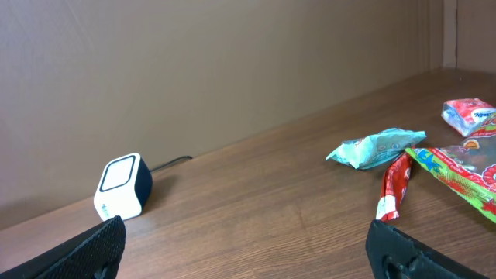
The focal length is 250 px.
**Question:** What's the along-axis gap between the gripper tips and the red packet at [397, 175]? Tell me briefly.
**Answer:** The gripper's remaining advance to be level with the red packet at [397, 175] is 21.3 centimetres.

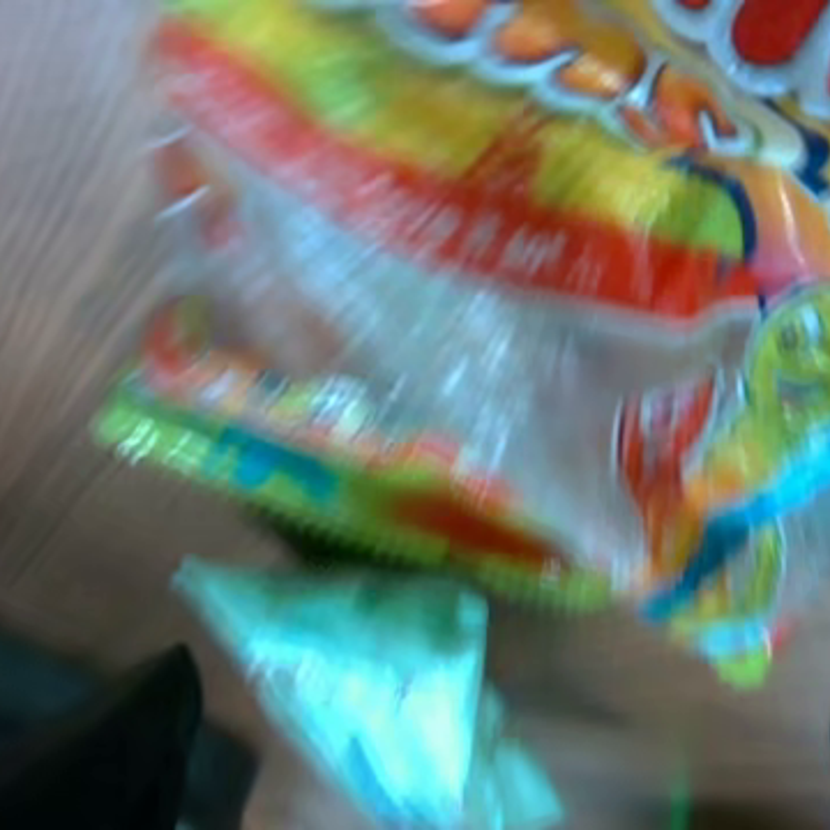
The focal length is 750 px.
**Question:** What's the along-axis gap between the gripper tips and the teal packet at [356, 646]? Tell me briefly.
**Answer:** The gripper's remaining advance to be level with the teal packet at [356, 646] is 6.3 centimetres.

